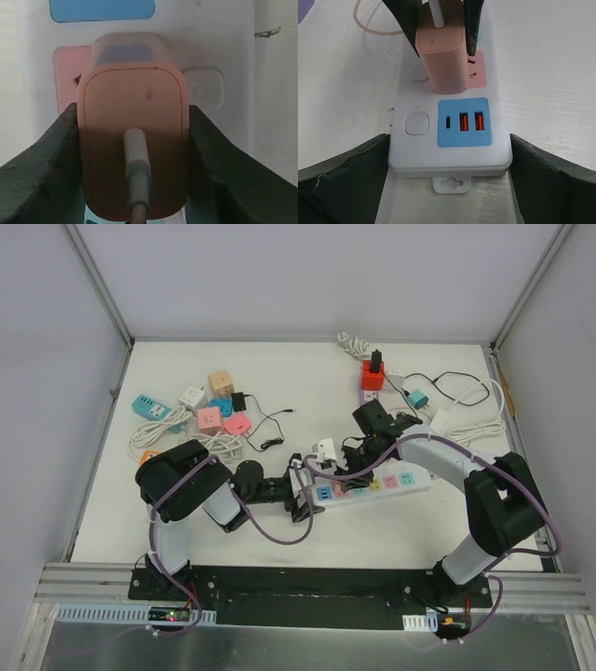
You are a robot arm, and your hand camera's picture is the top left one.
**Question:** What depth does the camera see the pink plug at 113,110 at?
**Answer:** 0.115m

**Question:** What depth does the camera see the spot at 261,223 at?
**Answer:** 0.063m

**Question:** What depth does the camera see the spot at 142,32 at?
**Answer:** 0.150m

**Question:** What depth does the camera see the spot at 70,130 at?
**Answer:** 0.119m

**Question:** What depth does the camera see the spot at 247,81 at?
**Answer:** 0.157m

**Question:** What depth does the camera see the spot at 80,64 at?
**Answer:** 0.152m

